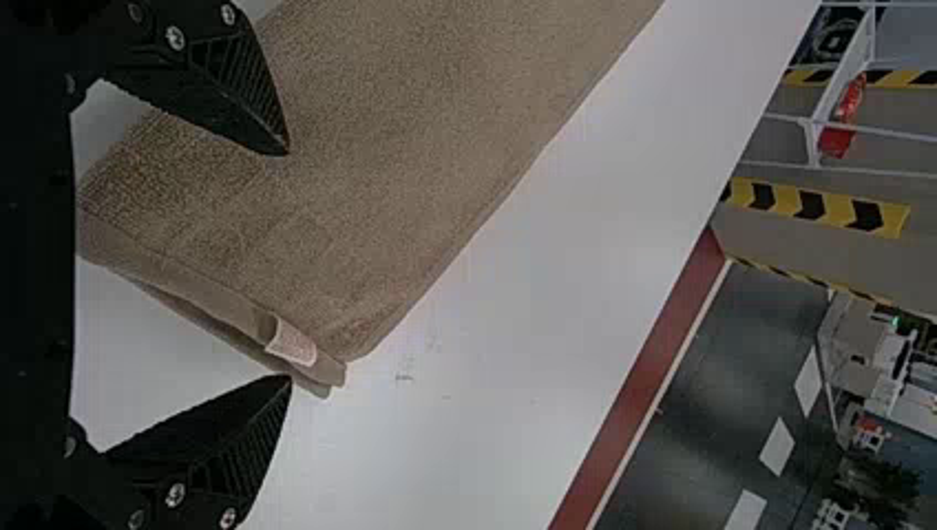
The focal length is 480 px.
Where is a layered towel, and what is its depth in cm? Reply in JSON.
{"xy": [295, 248], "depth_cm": 24.6}
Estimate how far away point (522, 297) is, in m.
0.392
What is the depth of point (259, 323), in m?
0.232
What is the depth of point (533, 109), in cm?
33.0
